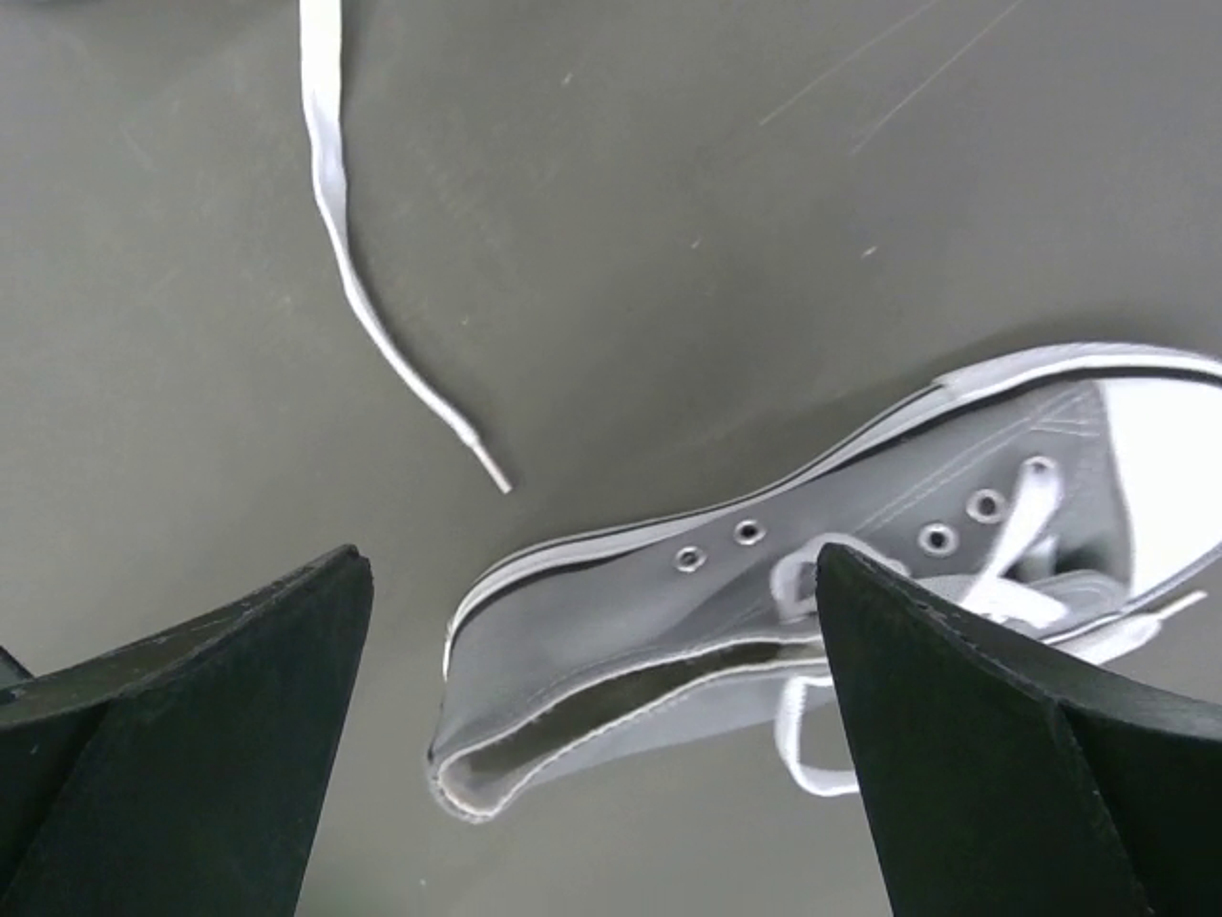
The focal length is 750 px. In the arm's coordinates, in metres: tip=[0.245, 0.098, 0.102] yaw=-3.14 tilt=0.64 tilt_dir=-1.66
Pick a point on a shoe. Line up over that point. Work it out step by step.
Shoe: pixel (1041, 488)
Spot straight below the gripper: (574, 459)
Error right in the image ≈ 0.120 m
Error up in the image ≈ 0.005 m (measured in the arm's xy plane; from this camera angle, the point appears below the landing spot)
Image right, in the arm's axes = (cos(yaw), sin(yaw)) = (cos(-3.14), sin(-3.14)) = (-1.000, -0.002)
Image up, in the arm's axes = (-sin(yaw), cos(yaw)) = (0.002, -1.000)
Move = error right × image right + error up × image up = 0.120 × (-1.000, -0.002) + 0.005 × (0.002, -1.000) = (-0.120, -0.005) m
Goal = tip + move = (0.245, 0.098) + (-0.120, -0.005) = (0.125, 0.093) m
Length of the move = √((-0.120)² + (-0.005)²) = 0.120 m
Lined up before the move (within 0.02 m)? 0.120 ≥ 0.02, so no
